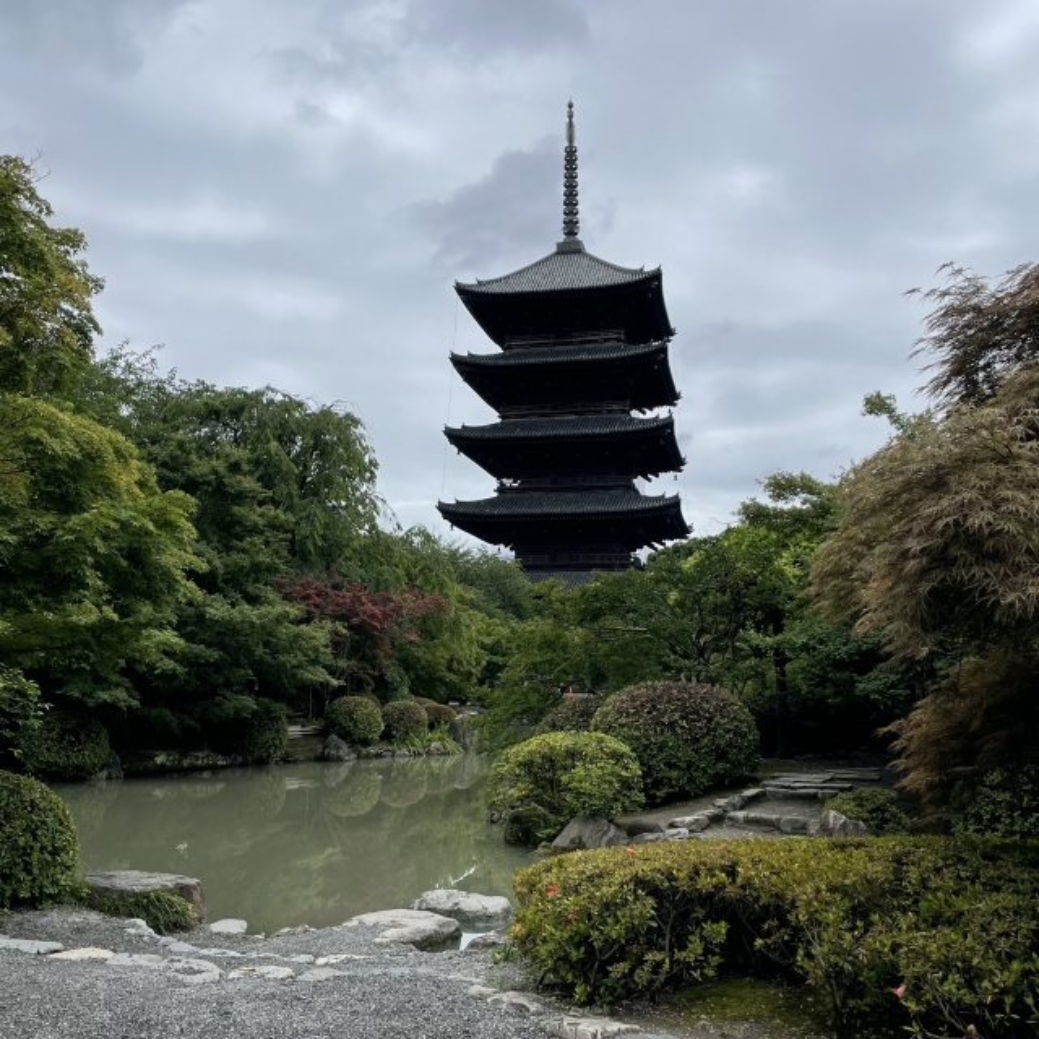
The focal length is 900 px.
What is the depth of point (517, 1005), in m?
3.597
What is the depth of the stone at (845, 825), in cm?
707.4
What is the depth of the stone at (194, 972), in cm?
429.7
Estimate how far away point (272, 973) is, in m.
4.301
